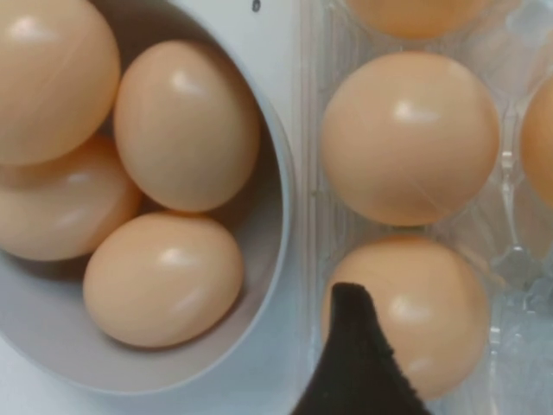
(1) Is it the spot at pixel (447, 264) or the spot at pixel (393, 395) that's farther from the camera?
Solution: the spot at pixel (447, 264)
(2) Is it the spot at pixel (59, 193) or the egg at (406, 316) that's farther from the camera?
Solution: the spot at pixel (59, 193)
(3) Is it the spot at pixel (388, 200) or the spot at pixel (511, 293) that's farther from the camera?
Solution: the spot at pixel (511, 293)
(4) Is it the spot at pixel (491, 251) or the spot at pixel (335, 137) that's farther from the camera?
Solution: the spot at pixel (491, 251)
